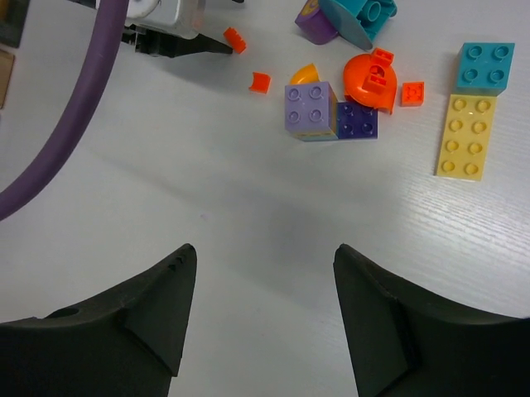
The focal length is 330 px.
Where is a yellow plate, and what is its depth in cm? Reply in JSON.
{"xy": [468, 136], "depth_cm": 24.7}
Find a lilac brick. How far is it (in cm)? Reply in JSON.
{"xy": [310, 107], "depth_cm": 22.8}
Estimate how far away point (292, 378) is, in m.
0.31
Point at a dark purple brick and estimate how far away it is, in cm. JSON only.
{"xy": [357, 119], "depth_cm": 27.3}
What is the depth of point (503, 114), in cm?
24.6
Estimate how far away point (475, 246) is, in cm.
25.5
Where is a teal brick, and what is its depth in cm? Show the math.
Location: (487, 67)
Opposite edges: (479, 93), (488, 42)
Span in pixels = √((488 - 479)² + (93 - 42)²) = 52 px
True span ≈ 3.4 cm
Depth = focal length · true span / span in pixels = 330 · 3.4 / 52 = 21.6 cm
